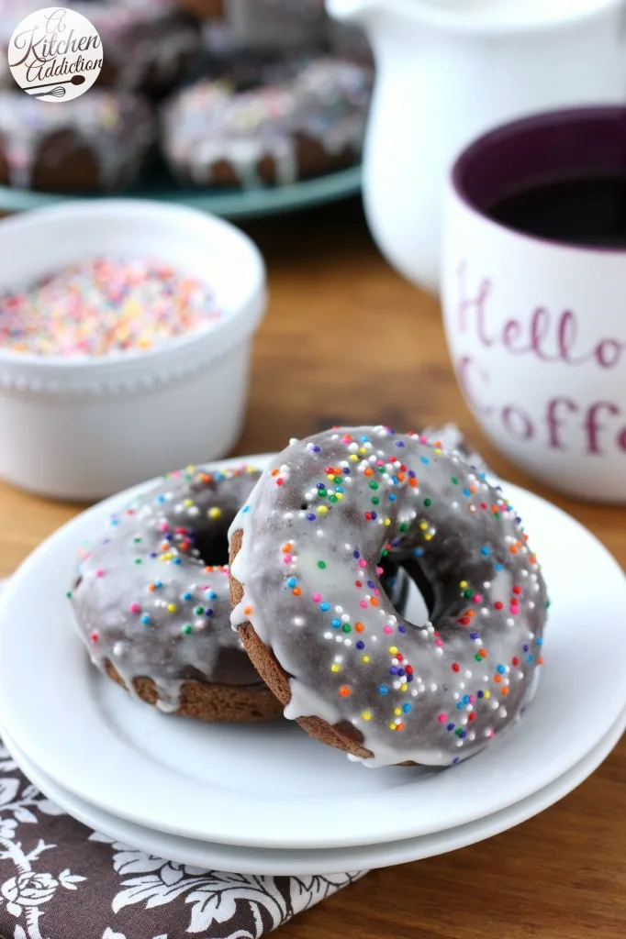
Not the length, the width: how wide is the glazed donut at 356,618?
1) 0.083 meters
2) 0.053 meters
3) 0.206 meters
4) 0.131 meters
1
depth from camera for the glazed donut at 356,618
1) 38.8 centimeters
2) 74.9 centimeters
1
